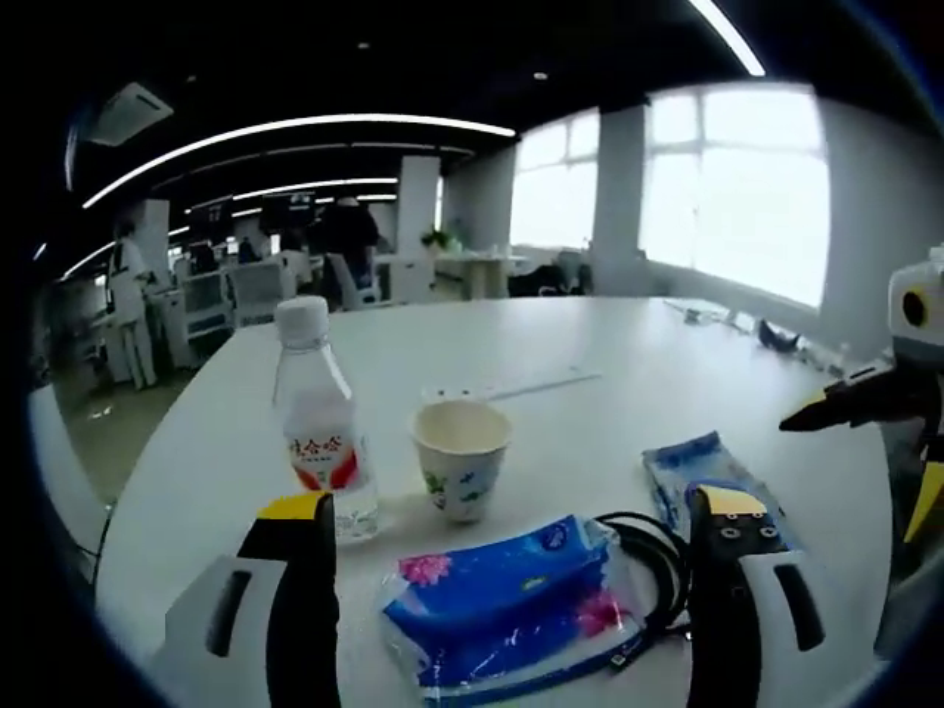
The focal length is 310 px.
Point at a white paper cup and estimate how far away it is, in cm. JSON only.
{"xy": [460, 435], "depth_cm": 24.6}
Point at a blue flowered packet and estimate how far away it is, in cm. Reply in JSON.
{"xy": [487, 623], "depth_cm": 12.5}
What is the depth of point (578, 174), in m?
3.073
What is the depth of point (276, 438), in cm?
28.8
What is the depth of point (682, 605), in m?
0.141
